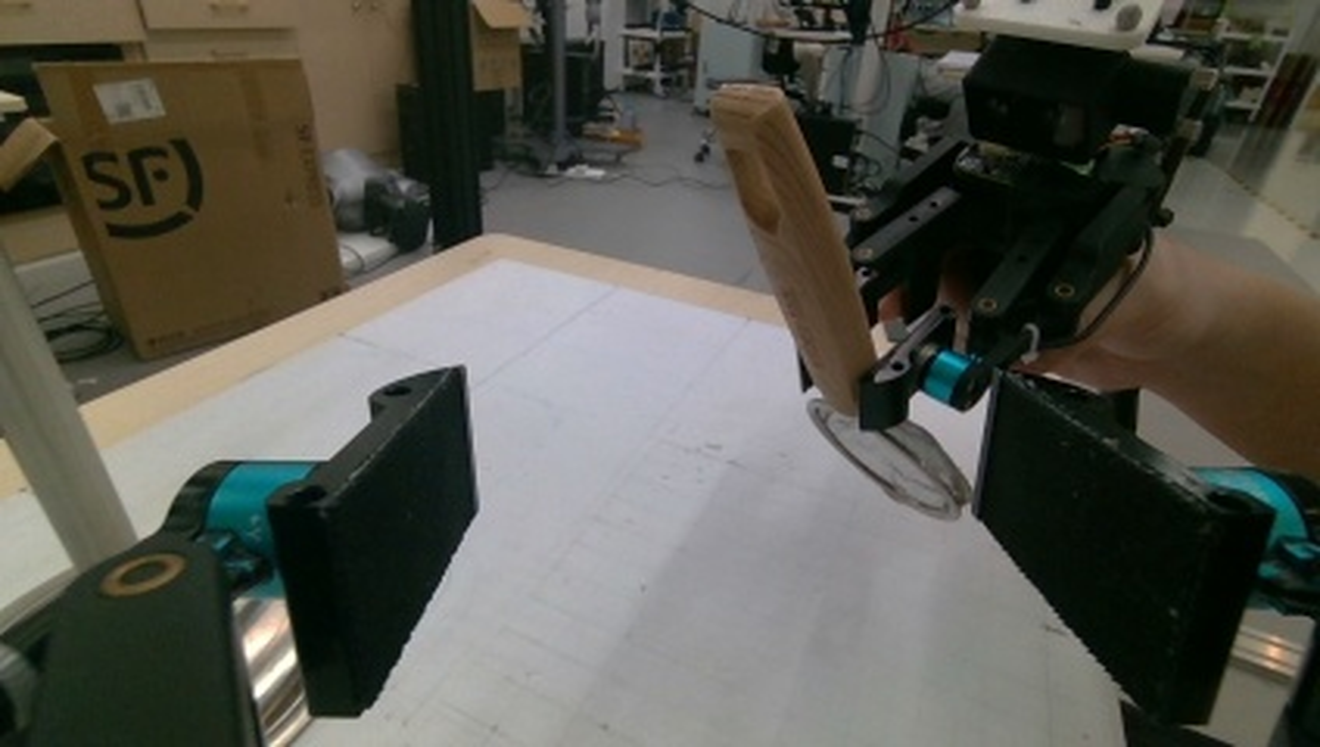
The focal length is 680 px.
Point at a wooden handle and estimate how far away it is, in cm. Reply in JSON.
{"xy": [782, 191], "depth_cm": 13.9}
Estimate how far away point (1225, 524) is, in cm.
6.2
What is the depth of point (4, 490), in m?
0.341
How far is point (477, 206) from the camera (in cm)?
143.8
